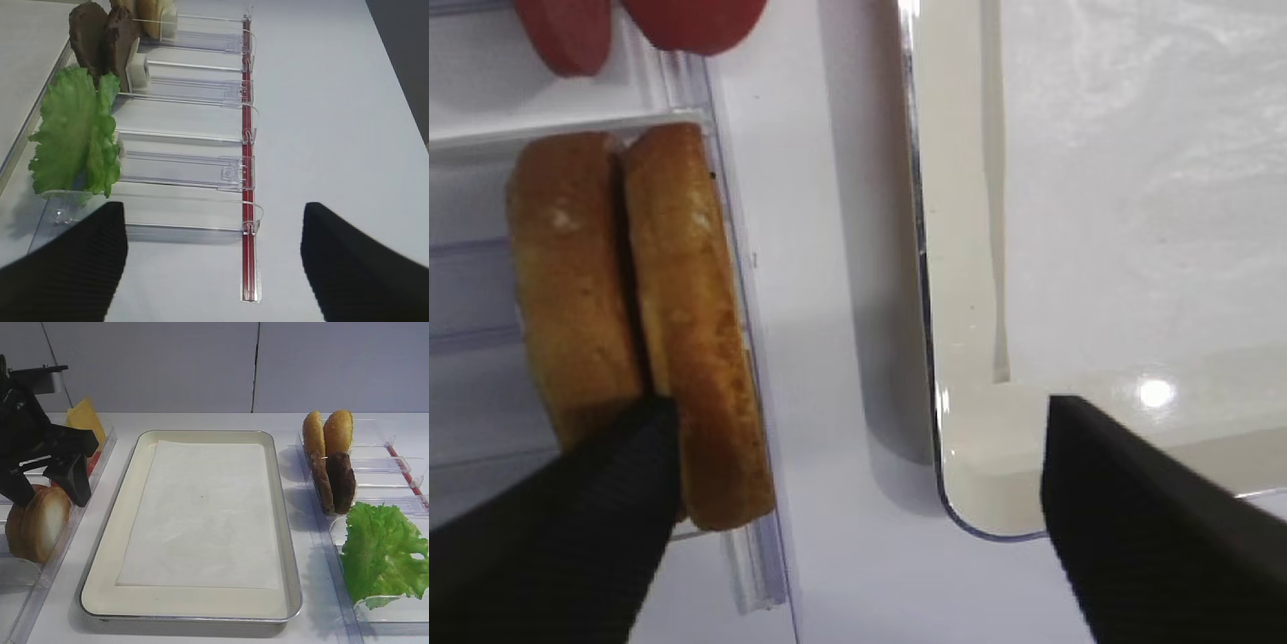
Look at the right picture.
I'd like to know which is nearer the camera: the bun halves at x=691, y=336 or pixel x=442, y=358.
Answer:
Should be the bun halves at x=691, y=336.
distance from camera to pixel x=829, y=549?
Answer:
I'd estimate 10.2 inches.
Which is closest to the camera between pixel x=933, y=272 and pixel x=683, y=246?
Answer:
Pixel x=683, y=246, by the look of it.
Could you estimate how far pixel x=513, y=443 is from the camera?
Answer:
That's 9.0 inches.
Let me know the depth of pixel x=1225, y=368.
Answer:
The camera is 10.1 inches from pixel x=1225, y=368.
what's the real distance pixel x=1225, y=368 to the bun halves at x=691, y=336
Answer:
It's about 8.7 inches.
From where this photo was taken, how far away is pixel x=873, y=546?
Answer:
Depth: 10.3 inches.
